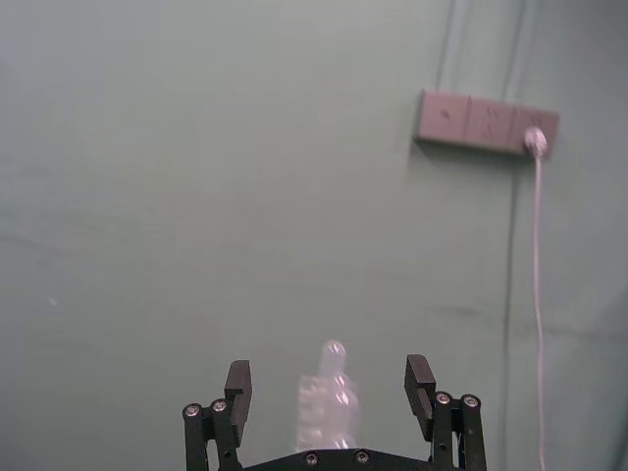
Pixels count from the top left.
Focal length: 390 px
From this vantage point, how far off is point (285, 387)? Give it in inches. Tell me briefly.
About 30.2 inches.
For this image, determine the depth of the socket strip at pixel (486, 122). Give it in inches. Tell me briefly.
The depth is 27.2 inches.
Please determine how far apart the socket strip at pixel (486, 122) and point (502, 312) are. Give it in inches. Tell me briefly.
The distance is about 14.5 inches.
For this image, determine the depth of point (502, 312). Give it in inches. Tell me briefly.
About 29.8 inches.
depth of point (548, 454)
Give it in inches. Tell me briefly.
Point (548, 454) sits about 31.7 inches away.
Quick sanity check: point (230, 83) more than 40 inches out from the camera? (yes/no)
No.
